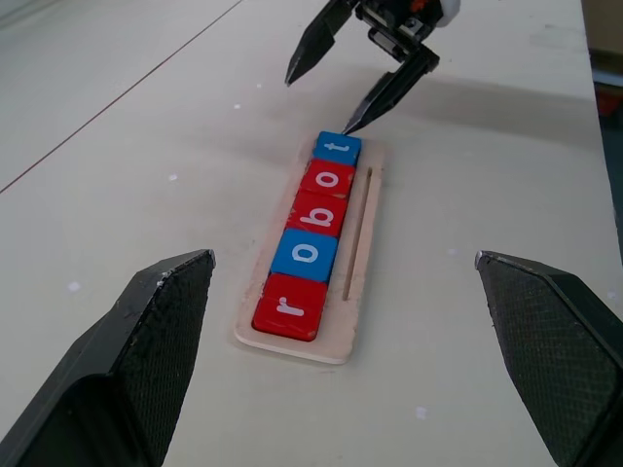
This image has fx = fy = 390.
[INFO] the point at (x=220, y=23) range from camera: 42 cm
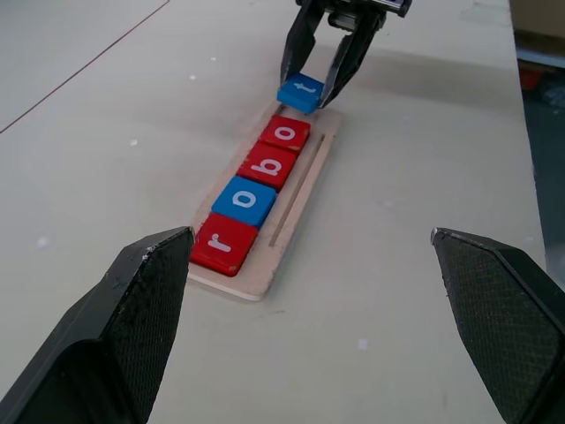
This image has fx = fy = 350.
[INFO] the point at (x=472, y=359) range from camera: 8 cm
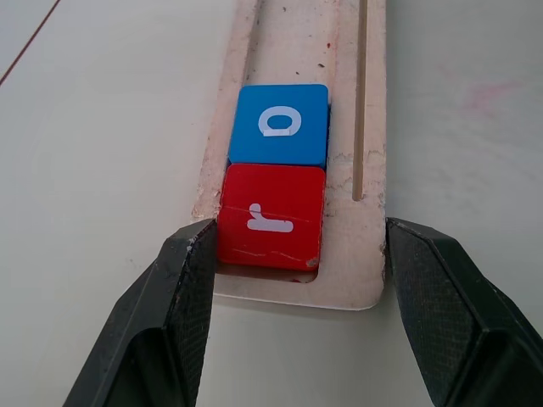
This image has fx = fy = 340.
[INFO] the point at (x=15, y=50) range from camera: 18 cm
